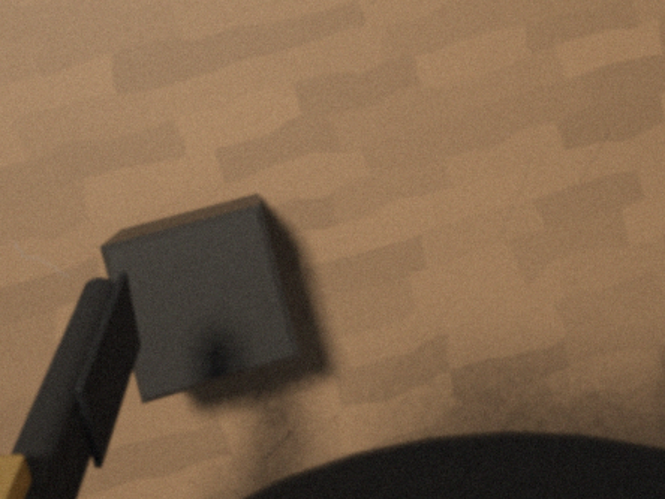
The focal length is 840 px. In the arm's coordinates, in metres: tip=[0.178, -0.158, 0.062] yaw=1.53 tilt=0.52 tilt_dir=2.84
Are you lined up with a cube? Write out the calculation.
Cube: at (202, 297)
Spot straight below the gripper: (362, 237)
Offset right in the image ≈ -0.036 m
Offset up in the image ≈ -0.006 m
Image right, in the arm's axes = (cos(yaw), sin(yaw)) = (cos(1.53), sin(1.53)) = (0.041, 0.999)
Image up, in the arm's axes = (-sin(yaw), cos(yaw)) = (-0.999, 0.041)
Move = offset right × image right + offset up × image up = -0.036 × (0.041, 0.999) + (-0.006) × (-0.999, 0.041) = (0.005, -0.036) m
New position = tip + move = (0.178, -0.158) + (0.005, -0.036) = (0.183, -0.194) m
Length of the move = √(0.005² + (-0.036)²) = 0.036 m
Lined up (within 0.02 m)? 0.036 ≥ 0.02, so no
